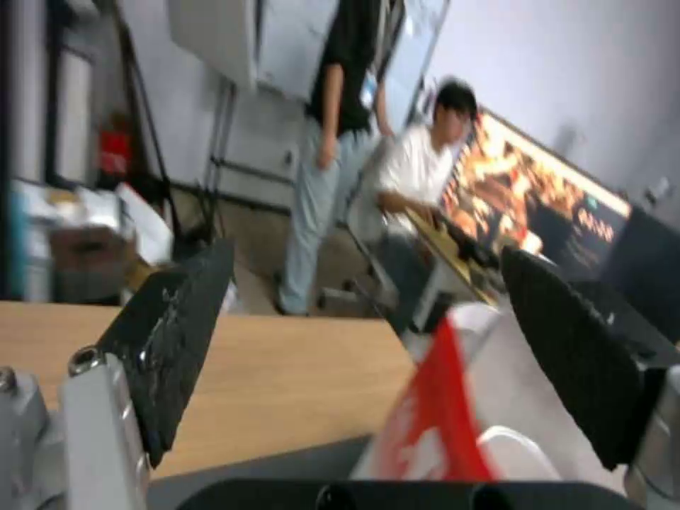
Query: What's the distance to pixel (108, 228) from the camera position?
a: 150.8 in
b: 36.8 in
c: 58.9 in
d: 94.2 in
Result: b
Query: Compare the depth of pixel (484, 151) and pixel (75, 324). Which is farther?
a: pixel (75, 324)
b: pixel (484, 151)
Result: b
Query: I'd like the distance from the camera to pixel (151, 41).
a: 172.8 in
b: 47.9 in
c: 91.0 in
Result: c
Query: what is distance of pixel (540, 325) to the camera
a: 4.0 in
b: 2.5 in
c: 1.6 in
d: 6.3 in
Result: a
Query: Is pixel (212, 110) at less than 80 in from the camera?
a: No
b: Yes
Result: a
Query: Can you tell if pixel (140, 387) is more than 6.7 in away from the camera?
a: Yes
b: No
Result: b
